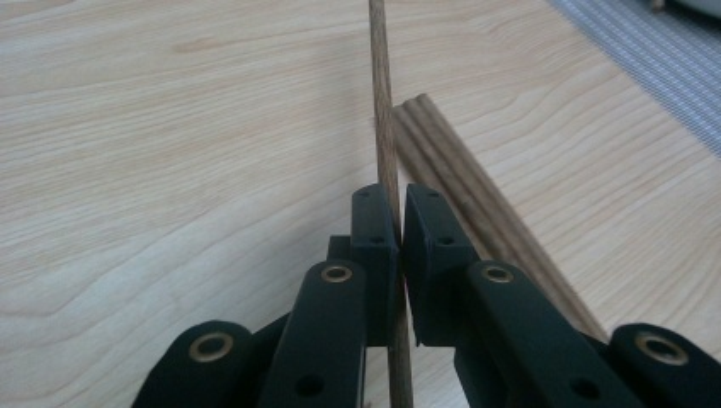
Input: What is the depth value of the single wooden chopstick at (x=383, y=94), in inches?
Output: approximately 5.0 in
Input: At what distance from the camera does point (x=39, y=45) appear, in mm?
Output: approximately 172 mm
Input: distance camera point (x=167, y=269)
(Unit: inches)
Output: approximately 5.2 in
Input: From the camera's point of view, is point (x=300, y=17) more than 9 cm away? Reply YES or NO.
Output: YES
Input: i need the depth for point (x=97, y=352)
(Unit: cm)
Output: approximately 11.7 cm
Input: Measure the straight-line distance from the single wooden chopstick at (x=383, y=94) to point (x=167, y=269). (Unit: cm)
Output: approximately 9.8 cm
